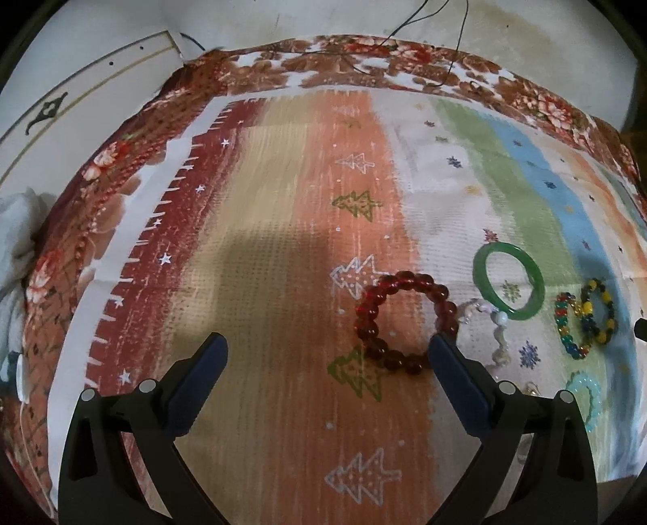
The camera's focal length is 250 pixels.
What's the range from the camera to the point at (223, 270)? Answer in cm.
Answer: about 18.0 cm
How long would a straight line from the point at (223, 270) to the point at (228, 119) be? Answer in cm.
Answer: about 30.3 cm
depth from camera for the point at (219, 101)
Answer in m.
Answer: about 0.383 m
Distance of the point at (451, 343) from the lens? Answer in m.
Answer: about 0.094 m
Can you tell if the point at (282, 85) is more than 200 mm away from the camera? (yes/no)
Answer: yes
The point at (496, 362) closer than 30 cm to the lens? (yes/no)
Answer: yes
